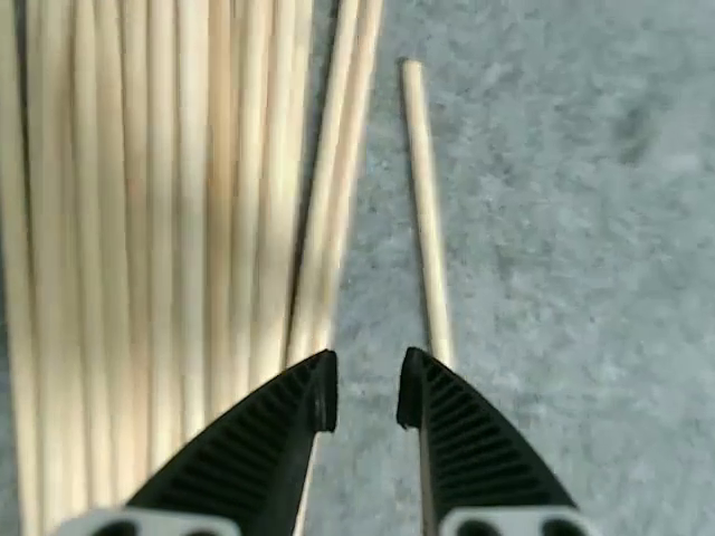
Of the spot at (657,403) and the spot at (294,95), the shallower in depth is the spot at (294,95).
The spot at (136,267) lies at roughly 0.132 m from the camera.
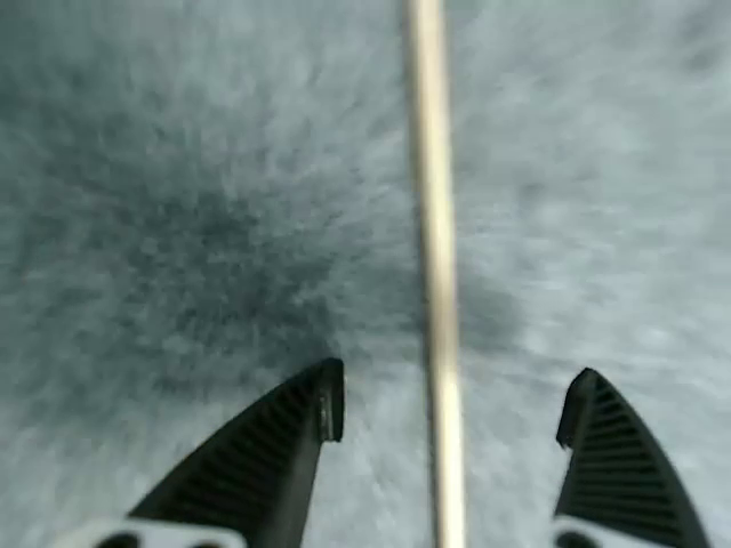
Of the single chopstick at (428,171) and the spot at (701,232), the shallower in depth is the single chopstick at (428,171).
The spot at (379,476) lies at roughly 0.128 m from the camera.
